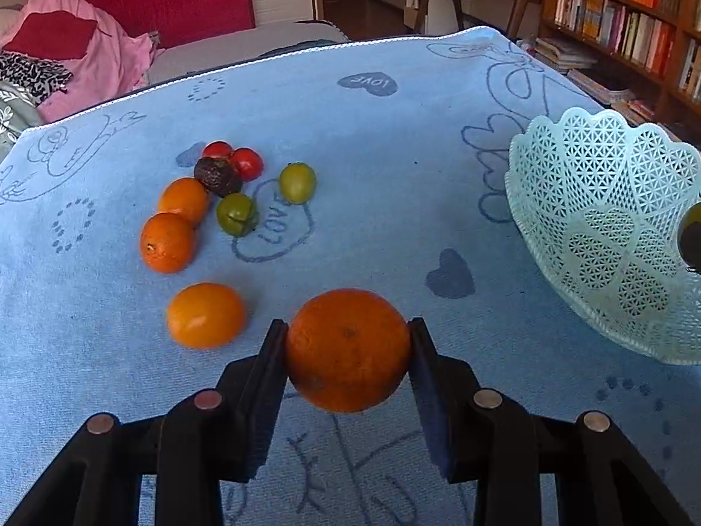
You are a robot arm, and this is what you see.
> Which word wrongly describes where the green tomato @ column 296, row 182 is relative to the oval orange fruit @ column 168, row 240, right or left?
left
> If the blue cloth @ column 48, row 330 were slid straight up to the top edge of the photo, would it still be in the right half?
no
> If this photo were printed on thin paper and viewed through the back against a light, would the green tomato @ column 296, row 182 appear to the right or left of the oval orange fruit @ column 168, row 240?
left
